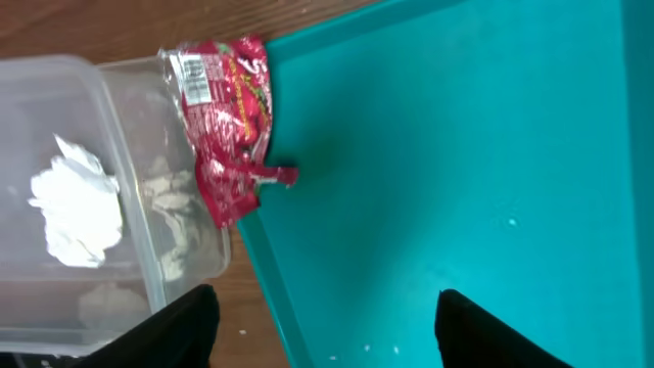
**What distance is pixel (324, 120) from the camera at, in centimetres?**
25.0

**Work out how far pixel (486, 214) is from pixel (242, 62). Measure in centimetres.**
20.6

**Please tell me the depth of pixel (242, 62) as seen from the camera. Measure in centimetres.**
22.1

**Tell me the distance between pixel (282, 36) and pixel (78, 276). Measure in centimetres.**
32.1

